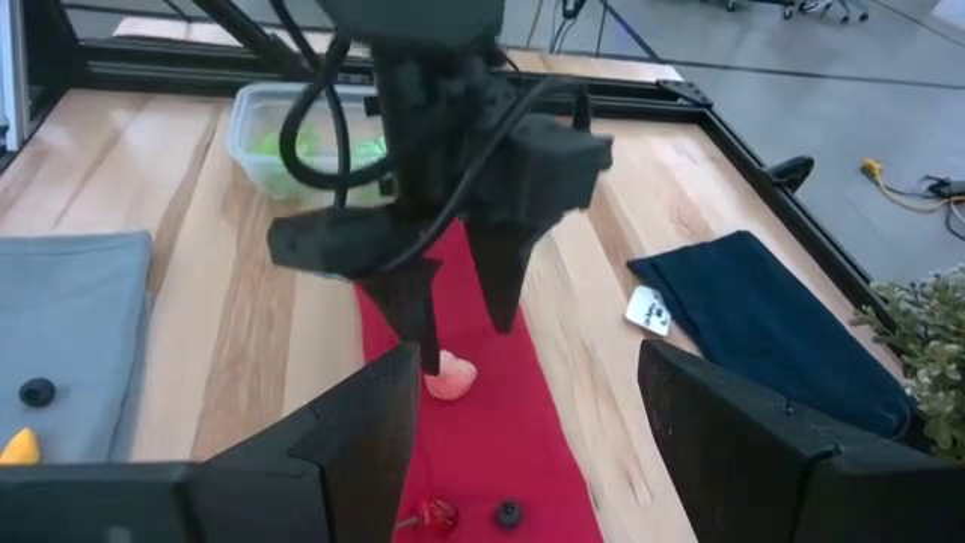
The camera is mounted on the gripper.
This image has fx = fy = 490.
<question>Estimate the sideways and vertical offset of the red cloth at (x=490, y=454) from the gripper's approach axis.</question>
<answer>0.7 centimeters to the left and 14.8 centimeters down.</answer>
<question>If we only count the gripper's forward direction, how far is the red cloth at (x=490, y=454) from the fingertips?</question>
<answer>13.9 centimeters.</answer>
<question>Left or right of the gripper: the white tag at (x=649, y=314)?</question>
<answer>Right.</answer>
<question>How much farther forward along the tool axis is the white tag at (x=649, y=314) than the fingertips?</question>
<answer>26.6 centimeters.</answer>
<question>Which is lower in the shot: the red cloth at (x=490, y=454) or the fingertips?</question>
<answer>The red cloth at (x=490, y=454).</answer>
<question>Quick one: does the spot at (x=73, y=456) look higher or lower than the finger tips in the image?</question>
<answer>Lower.</answer>
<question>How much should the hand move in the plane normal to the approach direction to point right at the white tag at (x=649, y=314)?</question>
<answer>12.4 centimeters to the right and 11.5 centimeters down.</answer>
